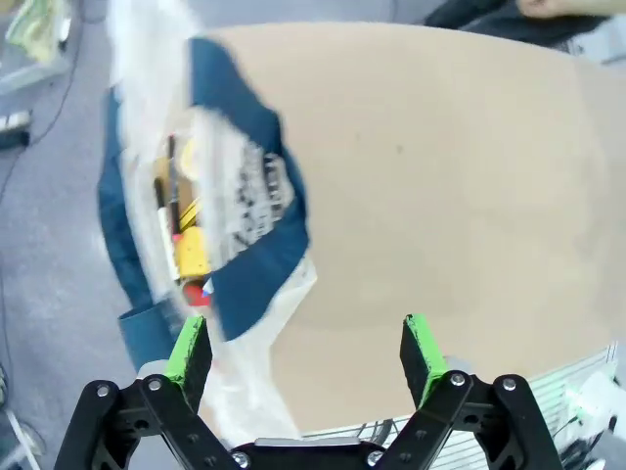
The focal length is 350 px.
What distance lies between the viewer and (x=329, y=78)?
44.7 centimetres

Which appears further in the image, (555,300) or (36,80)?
(36,80)

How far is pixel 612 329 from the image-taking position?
1.845 ft

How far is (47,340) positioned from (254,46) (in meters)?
1.756

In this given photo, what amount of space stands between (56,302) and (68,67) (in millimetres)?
1160

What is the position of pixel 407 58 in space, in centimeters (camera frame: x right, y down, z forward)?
(12.9, -28.4, 45.6)

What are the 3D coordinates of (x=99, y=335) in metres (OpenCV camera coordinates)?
(-1.033, 0.391, 1.399)

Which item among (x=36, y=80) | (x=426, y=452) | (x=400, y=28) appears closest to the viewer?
(x=426, y=452)

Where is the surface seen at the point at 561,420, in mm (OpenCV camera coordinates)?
(668, 466, 734)

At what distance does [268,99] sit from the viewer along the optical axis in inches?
17.30

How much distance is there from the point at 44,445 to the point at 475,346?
2.325 meters

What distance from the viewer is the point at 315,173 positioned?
45.7cm

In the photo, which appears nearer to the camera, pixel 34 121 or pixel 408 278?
pixel 408 278

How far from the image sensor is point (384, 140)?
465mm

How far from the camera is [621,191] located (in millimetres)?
532

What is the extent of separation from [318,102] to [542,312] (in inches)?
19.79

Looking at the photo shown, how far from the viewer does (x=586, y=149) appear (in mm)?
510

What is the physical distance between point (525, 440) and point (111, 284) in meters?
1.644

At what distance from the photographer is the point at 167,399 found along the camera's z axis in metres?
0.090

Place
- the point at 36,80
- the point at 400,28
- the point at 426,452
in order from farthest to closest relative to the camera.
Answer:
1. the point at 36,80
2. the point at 400,28
3. the point at 426,452

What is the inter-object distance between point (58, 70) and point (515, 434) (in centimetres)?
196.5

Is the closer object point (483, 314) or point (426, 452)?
point (426, 452)

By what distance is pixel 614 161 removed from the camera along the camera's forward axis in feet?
1.716
